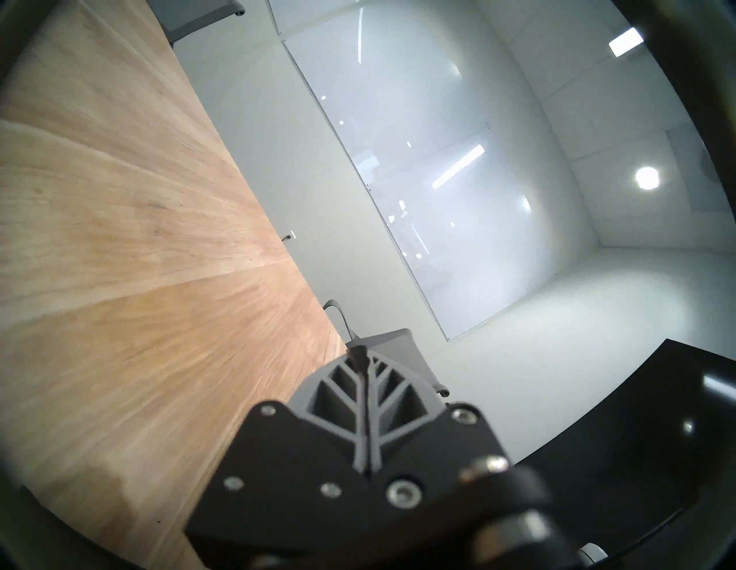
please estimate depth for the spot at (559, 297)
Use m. The camera is 2.102 m from the spot at (559, 297).
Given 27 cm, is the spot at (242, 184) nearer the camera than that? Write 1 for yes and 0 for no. 0
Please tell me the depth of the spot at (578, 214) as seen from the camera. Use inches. It's roughly 93.2 in from the lens.
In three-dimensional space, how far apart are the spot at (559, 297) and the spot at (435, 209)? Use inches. approx 48.6 in
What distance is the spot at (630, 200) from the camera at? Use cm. The spot at (630, 200) sits about 186.3 cm away.
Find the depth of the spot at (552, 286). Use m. It's about 2.316 m away.
